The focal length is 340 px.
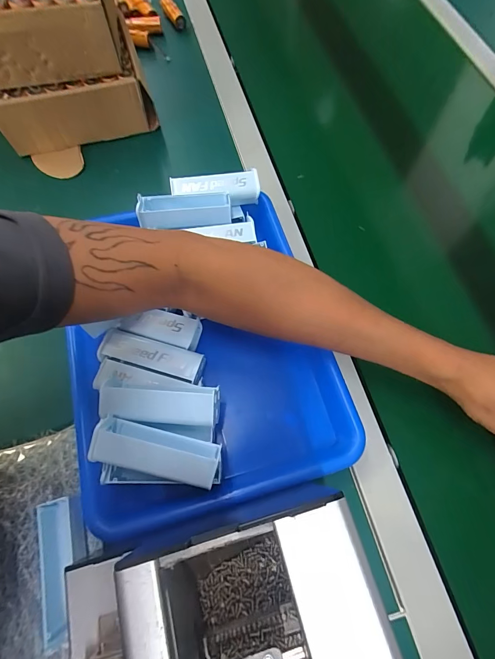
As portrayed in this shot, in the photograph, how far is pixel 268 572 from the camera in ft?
0.779

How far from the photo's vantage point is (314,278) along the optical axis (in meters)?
0.271

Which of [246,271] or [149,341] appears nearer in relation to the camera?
[246,271]

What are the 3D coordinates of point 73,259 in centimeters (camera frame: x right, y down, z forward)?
(-10.9, -4.4, 21.1)

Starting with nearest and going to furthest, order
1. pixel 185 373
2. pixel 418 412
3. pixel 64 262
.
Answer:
1. pixel 64 262
2. pixel 185 373
3. pixel 418 412

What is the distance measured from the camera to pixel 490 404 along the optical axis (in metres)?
0.269

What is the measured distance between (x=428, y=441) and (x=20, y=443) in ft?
1.435

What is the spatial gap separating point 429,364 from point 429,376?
0.048 feet

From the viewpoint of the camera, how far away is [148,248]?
245 mm

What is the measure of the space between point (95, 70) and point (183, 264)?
1.102 ft

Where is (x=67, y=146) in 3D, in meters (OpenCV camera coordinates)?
(-0.248, -0.253, 0.464)

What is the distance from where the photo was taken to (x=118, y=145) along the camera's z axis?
0.480 metres

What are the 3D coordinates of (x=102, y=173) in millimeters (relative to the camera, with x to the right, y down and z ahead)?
(-199, -214, 462)

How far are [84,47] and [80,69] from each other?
0.99 inches

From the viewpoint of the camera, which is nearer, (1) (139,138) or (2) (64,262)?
(2) (64,262)

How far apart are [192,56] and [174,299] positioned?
52.8 cm

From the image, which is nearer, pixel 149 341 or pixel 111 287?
pixel 111 287

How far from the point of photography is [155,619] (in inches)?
6.17

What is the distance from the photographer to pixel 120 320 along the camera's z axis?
0.347 meters

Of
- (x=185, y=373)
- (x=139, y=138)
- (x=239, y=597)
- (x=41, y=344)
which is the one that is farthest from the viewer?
(x=139, y=138)

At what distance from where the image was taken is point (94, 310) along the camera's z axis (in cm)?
23.2

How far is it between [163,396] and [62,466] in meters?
0.127

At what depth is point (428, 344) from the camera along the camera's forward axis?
0.270 m
